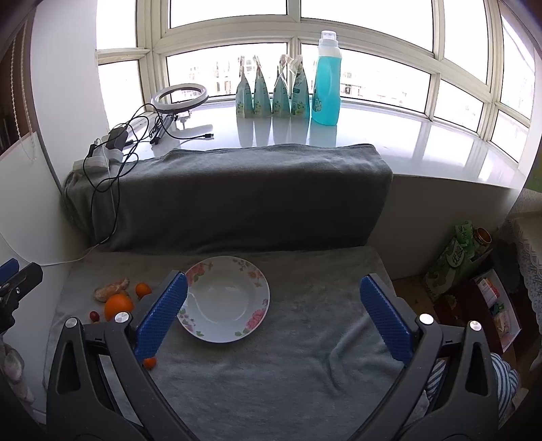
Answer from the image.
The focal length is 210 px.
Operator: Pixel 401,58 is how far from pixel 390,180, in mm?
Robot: About 994 mm
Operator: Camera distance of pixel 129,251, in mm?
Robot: About 454 mm
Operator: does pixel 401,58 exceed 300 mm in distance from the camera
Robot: Yes
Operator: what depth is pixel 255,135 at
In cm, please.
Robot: About 52.5 cm
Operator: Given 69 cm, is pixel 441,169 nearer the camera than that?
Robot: Yes
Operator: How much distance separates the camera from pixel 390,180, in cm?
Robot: About 36.3 cm
